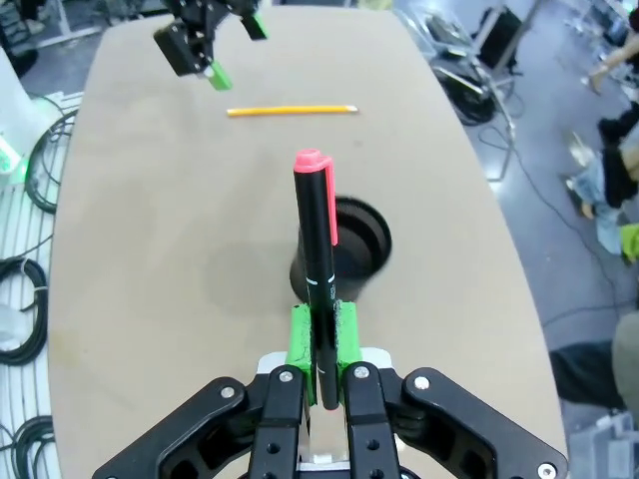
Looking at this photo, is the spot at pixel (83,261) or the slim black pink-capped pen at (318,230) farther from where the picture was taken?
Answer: I'd go with the spot at pixel (83,261).
